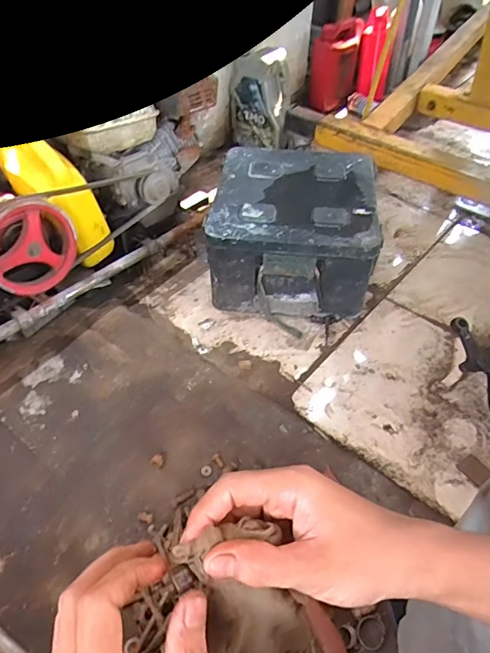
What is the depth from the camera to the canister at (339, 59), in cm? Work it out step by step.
Opposite edges: (340, 20), (325, 113)
Physical size across the view ≈ 34.9 cm
Size in pixels = sqrt((340 - 325)^2 + (113 - 20)^2) = 94 px
Focal length ≈ 460 px
Distance from the camera = focal length * physical size / size in pixels = 460 * 34.9 / 94 = 170.8 cm
